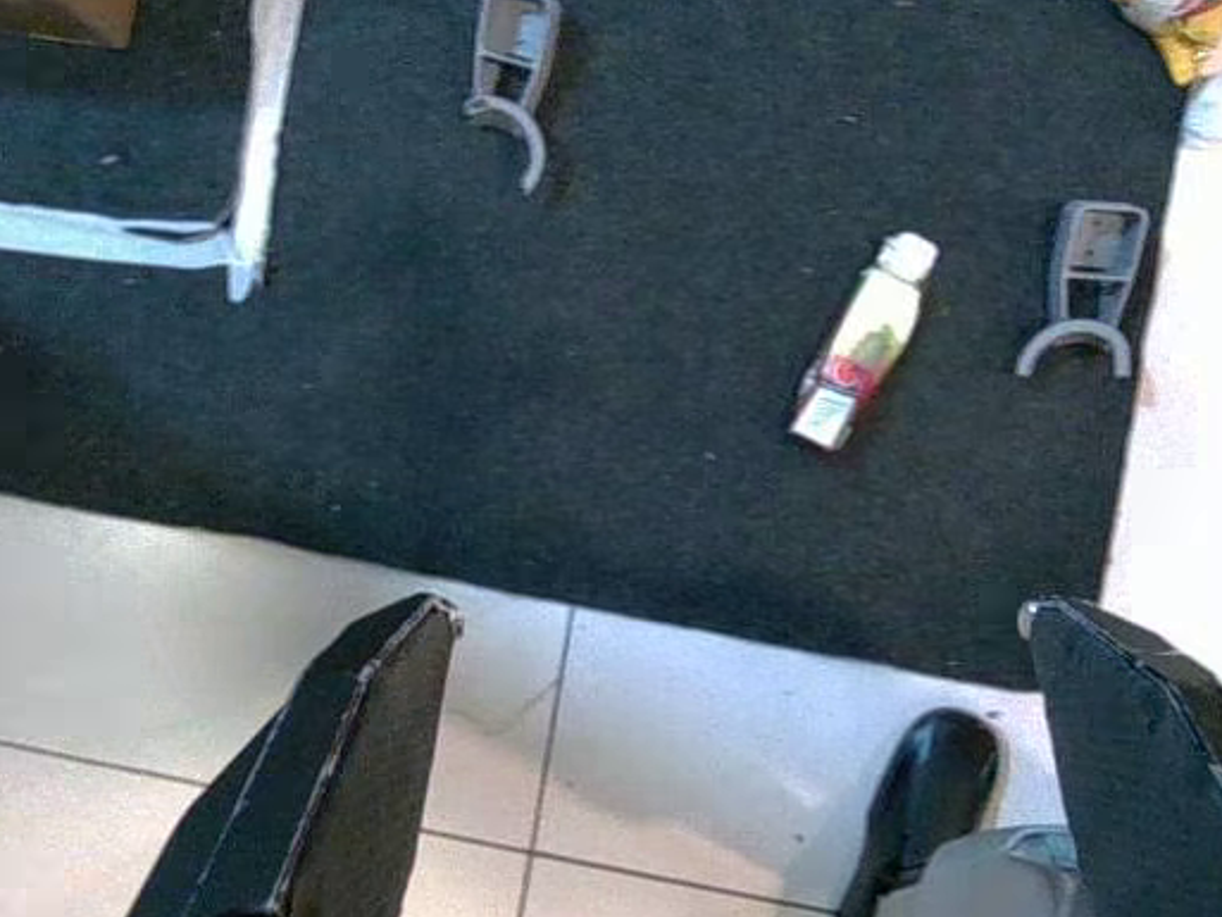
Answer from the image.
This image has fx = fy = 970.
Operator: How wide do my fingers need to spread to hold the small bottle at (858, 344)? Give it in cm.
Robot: Around 4.6 cm.
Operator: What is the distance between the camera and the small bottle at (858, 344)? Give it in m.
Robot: Around 0.644 m.
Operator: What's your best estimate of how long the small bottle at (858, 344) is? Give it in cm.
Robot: Around 15.6 cm.
